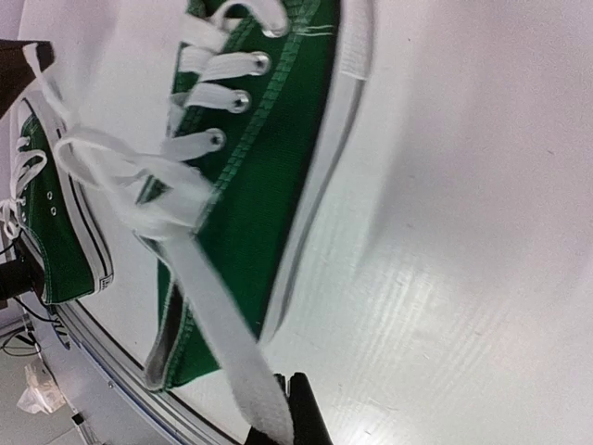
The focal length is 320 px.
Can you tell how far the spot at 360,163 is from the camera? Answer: About 14.4cm
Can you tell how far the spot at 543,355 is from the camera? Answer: About 11.5cm
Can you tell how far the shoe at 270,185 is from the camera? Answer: About 13.2cm
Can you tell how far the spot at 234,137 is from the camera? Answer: About 12.4cm
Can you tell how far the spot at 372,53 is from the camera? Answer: About 12.8cm
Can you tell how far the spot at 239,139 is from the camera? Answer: About 12.4cm
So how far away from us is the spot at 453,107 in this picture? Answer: About 11.7cm
